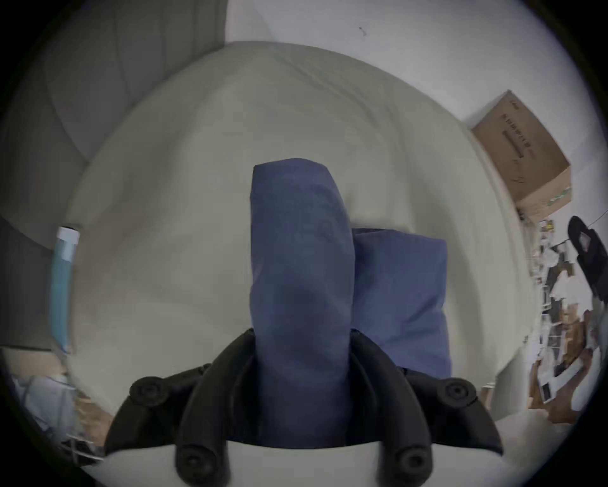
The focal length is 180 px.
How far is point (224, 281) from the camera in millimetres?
134

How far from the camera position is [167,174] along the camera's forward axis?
14.9 cm

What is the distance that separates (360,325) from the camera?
14.8cm

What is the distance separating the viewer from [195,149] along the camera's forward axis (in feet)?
0.54

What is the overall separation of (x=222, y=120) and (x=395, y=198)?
247mm

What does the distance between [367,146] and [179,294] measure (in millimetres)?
283

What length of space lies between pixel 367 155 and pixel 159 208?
255mm

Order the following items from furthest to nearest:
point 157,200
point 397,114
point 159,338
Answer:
point 397,114, point 157,200, point 159,338

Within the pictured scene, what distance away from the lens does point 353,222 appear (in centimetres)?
17.6

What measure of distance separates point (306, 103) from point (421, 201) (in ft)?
0.76

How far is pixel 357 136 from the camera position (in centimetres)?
22.7

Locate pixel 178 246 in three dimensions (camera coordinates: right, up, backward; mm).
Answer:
(-110, -2, -133)

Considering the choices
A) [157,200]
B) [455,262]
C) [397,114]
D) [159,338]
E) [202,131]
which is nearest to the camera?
[159,338]

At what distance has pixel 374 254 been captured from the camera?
0.560 ft

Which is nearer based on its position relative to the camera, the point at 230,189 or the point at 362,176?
the point at 230,189

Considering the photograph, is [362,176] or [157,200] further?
[362,176]

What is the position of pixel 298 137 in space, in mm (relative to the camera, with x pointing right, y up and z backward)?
(-8, 134, -200)

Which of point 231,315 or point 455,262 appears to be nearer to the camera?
point 231,315

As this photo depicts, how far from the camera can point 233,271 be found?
5.46 inches

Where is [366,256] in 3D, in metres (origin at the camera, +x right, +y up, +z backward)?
(0.061, -0.012, -0.169)

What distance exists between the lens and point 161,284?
12.1cm

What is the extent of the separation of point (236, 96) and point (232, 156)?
14.8 centimetres

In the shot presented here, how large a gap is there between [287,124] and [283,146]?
49mm
